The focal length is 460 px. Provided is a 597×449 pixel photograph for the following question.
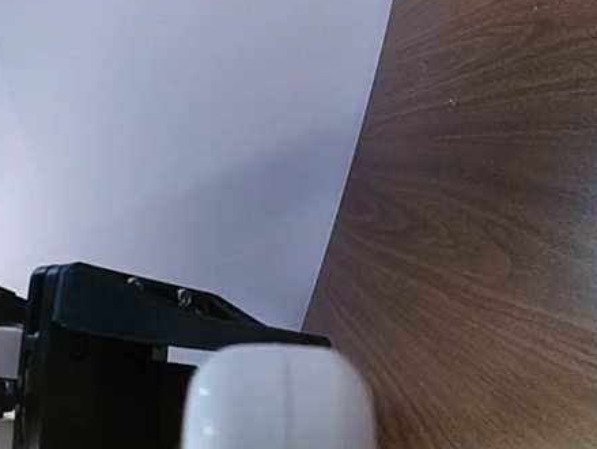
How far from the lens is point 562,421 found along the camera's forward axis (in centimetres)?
22.8

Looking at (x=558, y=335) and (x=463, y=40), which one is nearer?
(x=558, y=335)

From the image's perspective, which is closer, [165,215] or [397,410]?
[397,410]

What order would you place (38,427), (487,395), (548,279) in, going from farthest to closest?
(487,395) → (548,279) → (38,427)

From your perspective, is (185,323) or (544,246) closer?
(185,323)

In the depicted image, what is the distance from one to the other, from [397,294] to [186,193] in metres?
0.41

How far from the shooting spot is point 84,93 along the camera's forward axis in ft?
2.26

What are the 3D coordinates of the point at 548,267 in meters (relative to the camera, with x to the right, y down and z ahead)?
(0.168, 0.030, 0.279)

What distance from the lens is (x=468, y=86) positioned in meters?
0.43

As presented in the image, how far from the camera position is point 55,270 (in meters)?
0.13

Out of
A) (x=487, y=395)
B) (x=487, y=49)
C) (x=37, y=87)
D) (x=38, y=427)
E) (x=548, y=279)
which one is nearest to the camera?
(x=38, y=427)

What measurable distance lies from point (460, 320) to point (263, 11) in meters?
0.60

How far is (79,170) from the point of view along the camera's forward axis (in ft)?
2.32

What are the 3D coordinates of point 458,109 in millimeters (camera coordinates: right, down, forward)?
(165, -114, 443)

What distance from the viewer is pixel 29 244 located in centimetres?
70.8

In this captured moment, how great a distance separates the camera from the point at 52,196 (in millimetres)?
704

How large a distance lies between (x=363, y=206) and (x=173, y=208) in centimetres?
31.4

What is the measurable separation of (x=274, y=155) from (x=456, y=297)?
0.46 m

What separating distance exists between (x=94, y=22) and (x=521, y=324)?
74.5 centimetres

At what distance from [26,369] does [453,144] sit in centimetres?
41.4

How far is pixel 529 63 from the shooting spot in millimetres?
336

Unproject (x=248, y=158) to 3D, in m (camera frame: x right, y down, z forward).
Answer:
(-0.083, -0.109, 0.754)

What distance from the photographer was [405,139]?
1.830ft
